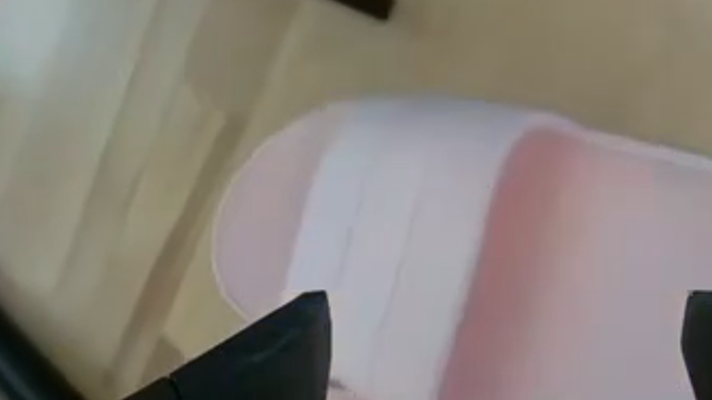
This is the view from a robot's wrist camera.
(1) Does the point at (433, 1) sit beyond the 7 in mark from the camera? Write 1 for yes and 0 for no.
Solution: 1
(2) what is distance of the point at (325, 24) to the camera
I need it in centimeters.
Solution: Maybe 27.9 cm.
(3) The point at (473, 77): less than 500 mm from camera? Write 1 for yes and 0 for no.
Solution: 1
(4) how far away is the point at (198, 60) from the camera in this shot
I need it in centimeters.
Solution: Somewhere near 31.6 cm.
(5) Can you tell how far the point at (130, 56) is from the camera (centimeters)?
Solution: The point at (130, 56) sits about 34.1 cm away.
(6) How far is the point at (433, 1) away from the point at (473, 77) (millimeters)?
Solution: I'd say 35 mm.
